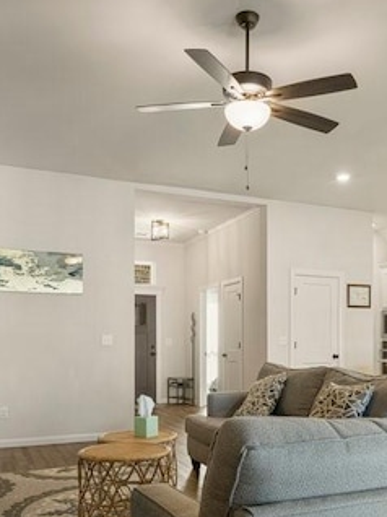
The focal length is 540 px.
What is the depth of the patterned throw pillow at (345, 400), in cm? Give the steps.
Endpoints: (314, 400), (369, 401)
Actual size ≈ 32.8 cm
Apparent size = √((369 - 314)² + (401 - 400)²) = 55 px
Depth = focal length × actual size / apparent size = 540 × 32.8 / 55 = 322.0 cm
